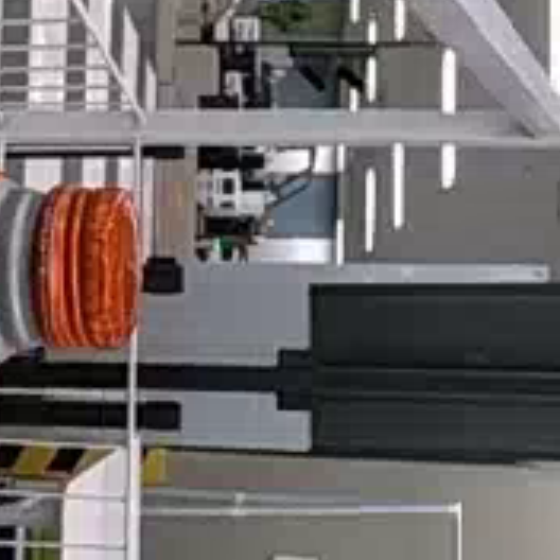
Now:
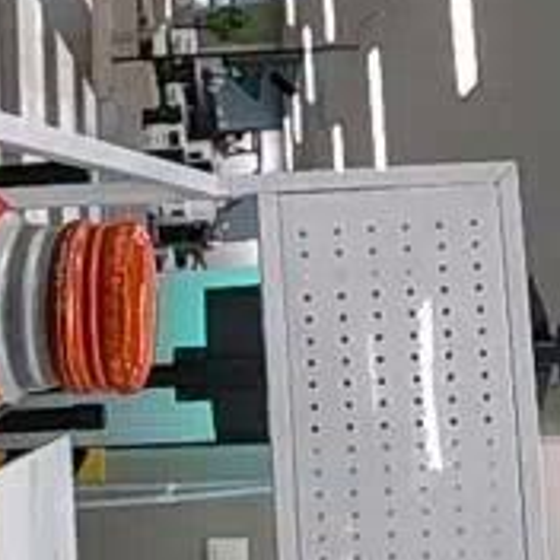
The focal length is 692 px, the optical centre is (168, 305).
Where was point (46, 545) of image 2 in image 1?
[116, 559]
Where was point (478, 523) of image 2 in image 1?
out of view
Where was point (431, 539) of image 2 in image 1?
out of view
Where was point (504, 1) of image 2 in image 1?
out of view
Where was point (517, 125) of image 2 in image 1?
out of view
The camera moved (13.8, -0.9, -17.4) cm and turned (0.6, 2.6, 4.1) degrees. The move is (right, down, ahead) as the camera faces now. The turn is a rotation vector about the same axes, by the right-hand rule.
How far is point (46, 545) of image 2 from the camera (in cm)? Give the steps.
In image 1: (116, 559)
Lens distortion: small
Without the rotation = (116, 559) rotated by (-0.6, -2.6, -4.1) degrees = (103, 572)
Shift in x = 103 − 46 = 57 px
Pixels from centre = 103 − 168 = -65 px
Depth = (focal length × move right − pixels from centre × move ahead) ÷ shift = (692 × 13.8 − (-65) × (-17.4)) ÷ 57 = (9549.6 − 1131) ÷ 57 = 8418.6 ÷ 57 = 147.7 cm
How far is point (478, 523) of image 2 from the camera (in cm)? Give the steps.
In image 1: out of view, so can't triangulate
Depth ≈ 49.5 cm
